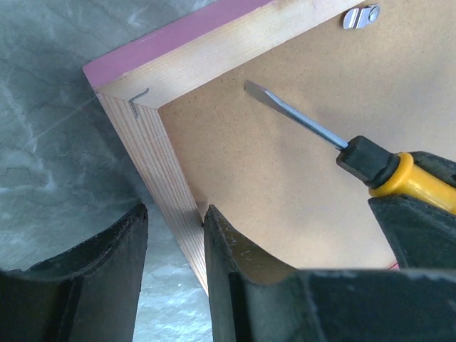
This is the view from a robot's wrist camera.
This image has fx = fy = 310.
[request] gripper pushed 10 cm where it points... still short of the small metal clip located at (360, 17)?
(a) Yes
(b) No
[reply] b
[request] Relative to the TCP, is the small metal clip located at (360, 17) off to the right?
(a) No
(b) Yes
[reply] b
